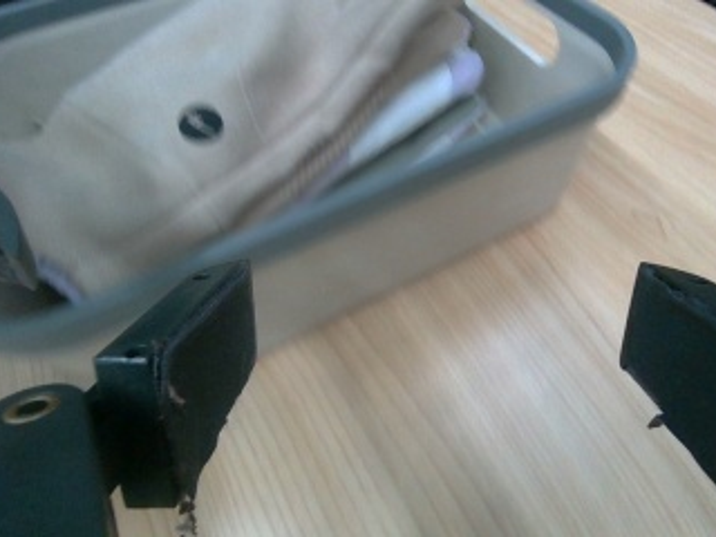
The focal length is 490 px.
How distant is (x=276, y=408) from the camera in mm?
212

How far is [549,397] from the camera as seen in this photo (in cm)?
20.1

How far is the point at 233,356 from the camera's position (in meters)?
0.08

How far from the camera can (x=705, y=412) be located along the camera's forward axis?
2.75 inches

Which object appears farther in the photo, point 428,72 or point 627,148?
point 627,148

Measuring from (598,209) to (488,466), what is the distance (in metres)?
0.15

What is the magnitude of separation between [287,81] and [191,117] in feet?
0.14

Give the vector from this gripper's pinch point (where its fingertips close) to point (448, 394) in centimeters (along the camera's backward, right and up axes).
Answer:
(-9.5, 2.3, -4.8)

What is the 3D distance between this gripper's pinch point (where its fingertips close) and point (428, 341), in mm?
114

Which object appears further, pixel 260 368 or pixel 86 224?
pixel 260 368

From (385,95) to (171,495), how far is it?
194mm

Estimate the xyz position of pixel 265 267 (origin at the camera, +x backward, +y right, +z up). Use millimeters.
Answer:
(-167, -31, 0)

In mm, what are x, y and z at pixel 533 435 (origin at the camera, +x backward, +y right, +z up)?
(-194, 72, -68)

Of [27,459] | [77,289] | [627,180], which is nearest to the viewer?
[27,459]

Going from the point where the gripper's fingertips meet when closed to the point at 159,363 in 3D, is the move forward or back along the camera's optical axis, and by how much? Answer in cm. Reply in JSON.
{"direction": "back", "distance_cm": 4.9}

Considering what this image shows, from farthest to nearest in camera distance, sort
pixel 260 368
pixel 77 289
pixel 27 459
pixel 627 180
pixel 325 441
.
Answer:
pixel 627 180, pixel 260 368, pixel 325 441, pixel 77 289, pixel 27 459

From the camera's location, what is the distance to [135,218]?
0.631 feet

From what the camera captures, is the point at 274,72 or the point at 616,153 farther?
the point at 616,153

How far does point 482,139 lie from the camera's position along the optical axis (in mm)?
167

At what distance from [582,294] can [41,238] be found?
0.23 m

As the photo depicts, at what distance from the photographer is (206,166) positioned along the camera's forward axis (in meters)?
0.20

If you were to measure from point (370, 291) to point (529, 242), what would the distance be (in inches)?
3.47

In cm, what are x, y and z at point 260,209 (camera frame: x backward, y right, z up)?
(-20.3, -4.0, 2.4)

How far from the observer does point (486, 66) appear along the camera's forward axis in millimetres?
271

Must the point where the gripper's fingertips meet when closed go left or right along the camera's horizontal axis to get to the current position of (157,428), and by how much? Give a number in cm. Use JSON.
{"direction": "left", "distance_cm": 4.2}

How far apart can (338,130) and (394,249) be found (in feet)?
0.19

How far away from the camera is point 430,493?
0.19 metres
